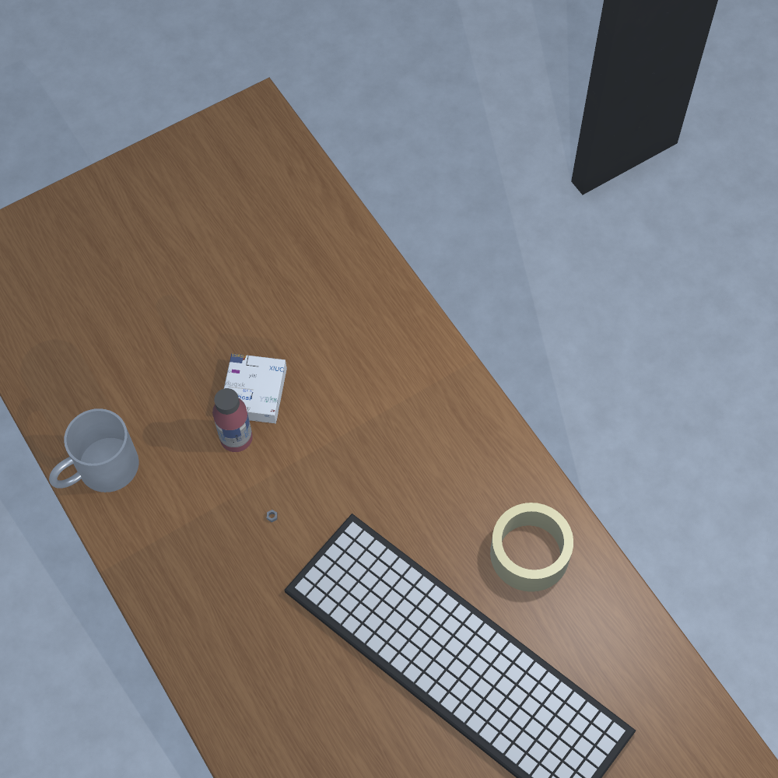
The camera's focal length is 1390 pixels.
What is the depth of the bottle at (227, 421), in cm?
178.1
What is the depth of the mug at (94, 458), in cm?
180.7
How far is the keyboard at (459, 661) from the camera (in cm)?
167.6
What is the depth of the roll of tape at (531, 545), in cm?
170.2
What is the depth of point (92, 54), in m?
3.303
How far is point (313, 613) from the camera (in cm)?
170.0
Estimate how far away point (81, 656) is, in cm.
264.3
